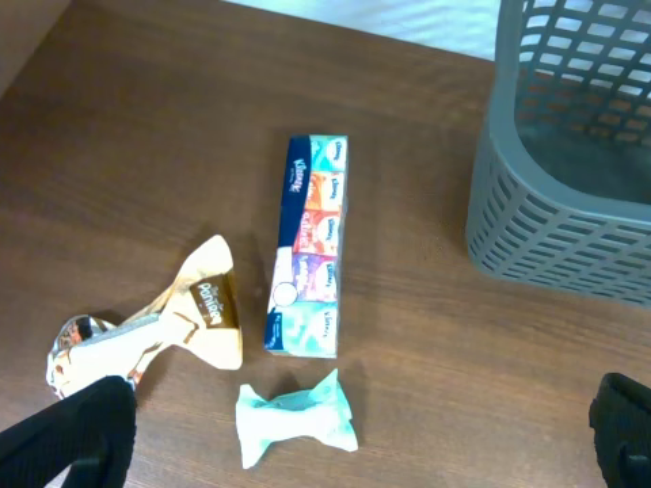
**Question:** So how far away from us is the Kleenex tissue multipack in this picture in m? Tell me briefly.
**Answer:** Looks like 0.493 meters.

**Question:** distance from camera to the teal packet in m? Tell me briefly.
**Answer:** 0.430 meters.

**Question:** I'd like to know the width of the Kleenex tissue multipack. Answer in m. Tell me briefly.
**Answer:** It measures about 0.071 meters.

